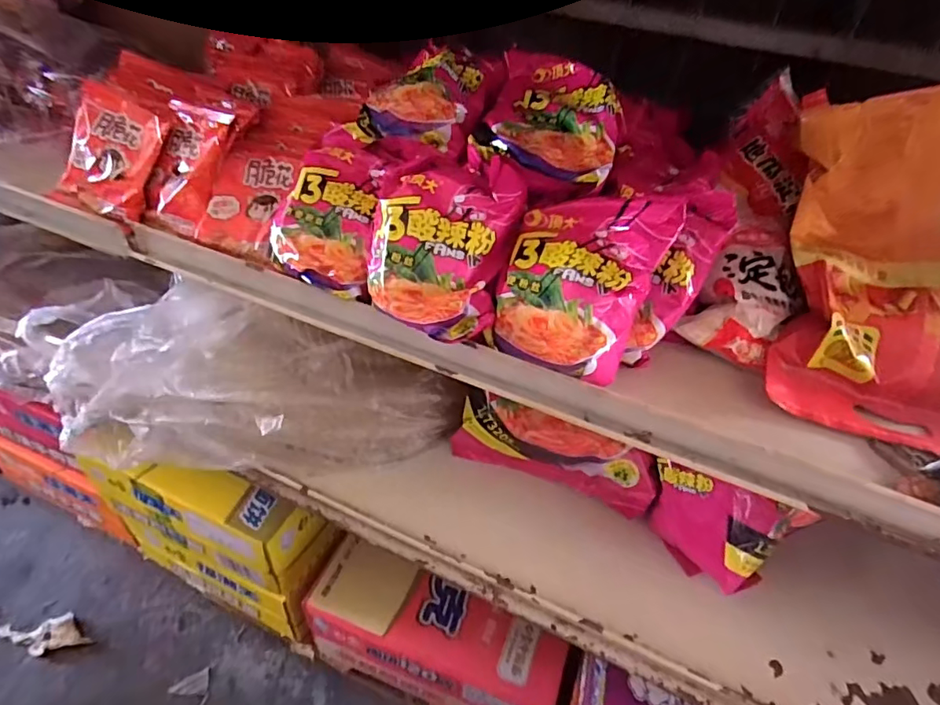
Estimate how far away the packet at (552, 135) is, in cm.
46.4
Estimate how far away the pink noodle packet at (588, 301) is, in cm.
40.4
